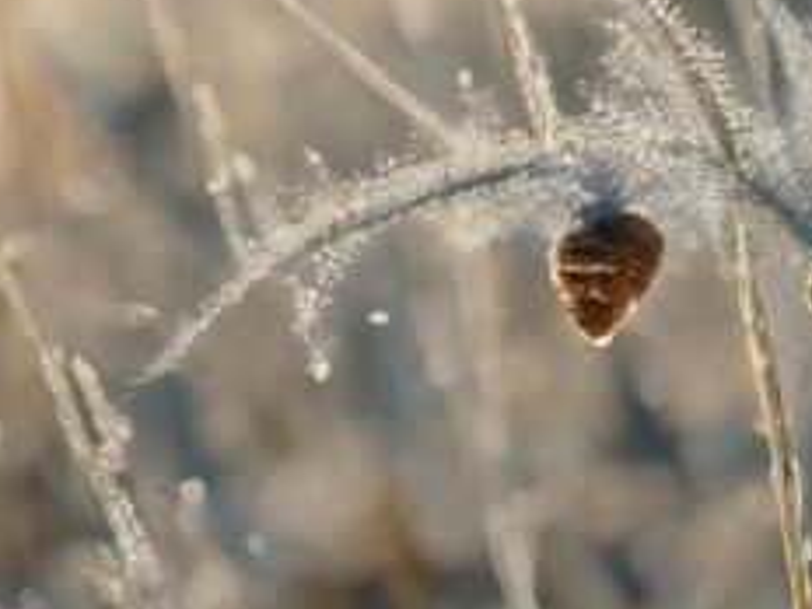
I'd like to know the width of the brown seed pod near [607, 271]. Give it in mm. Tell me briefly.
In reality, the brown seed pod near [607, 271] is 9 millimetres wide.

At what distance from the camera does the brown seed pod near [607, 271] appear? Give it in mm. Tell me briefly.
The depth of the brown seed pod near [607, 271] is 196 millimetres.

